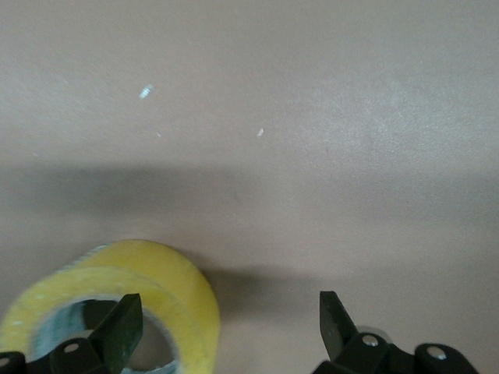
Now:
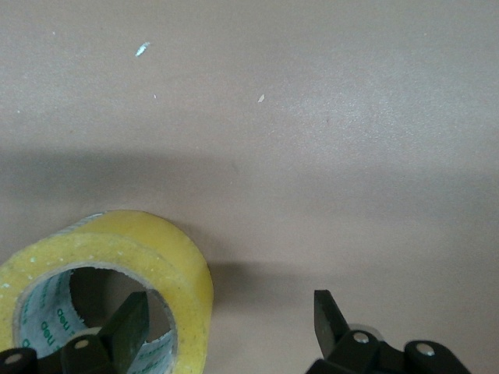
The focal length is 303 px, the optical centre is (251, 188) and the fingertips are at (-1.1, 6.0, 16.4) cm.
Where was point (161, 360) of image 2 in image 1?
out of view
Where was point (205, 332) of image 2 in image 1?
[208, 355]
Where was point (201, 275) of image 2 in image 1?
[202, 298]
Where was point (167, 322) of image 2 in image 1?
[168, 348]
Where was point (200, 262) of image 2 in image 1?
[201, 285]
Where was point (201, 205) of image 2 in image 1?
[203, 232]
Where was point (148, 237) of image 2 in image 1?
[147, 266]
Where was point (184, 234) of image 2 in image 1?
[185, 258]
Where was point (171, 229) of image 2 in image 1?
[172, 255]
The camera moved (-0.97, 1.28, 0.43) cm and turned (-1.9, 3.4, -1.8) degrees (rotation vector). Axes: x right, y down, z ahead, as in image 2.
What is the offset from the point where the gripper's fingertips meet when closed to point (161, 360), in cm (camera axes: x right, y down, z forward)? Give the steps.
Match in image 1: out of view, so can't triangulate
Depth by eye ~ 16.2 cm
Right of the camera = (x - centre x) * depth / focal length = (161 - 251) * 16.2 / 303 = -4.8 cm
Down from the camera = (y - centre y) * depth / focal length = (360 - 188) * 16.2 / 303 = 9.2 cm
From the fingertips = (right, down, depth) - fingertips = (-4.8, 9.2, 16.2) - (-1.1, 6.0, 16.4) = (-3.7, 3.2, -0.2) cm
Is that point where the fingertips would close? no
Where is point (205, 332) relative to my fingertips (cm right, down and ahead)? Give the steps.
Match in image 1: (208, 355)
Lens distortion: too large to triangulate
Depth by eye ~ 14.7 cm
Right of the camera = (x - centre x) * depth / focal length = (205 - 251) * 14.7 / 303 = -2.2 cm
Down from the camera = (y - centre y) * depth / focal length = (332 - 188) * 14.7 / 303 = 7.0 cm
From the fingertips = (right, down, depth) - fingertips = (-2.2, 7.0, 14.7) - (-1.1, 6.0, 16.4) = (-1.1, 1.0, -1.7) cm
Is that point where the fingertips would close? yes
